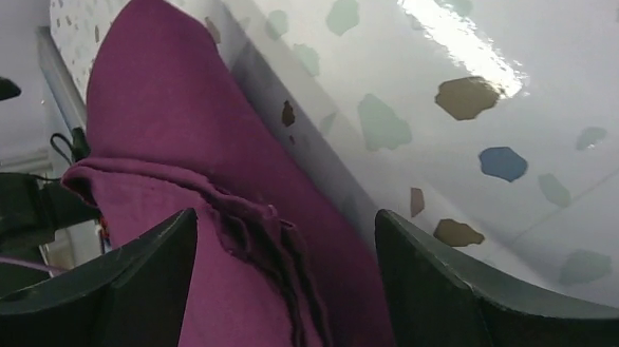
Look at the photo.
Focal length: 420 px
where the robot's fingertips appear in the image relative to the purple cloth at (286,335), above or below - Above.
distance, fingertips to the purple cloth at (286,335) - 4.1cm.
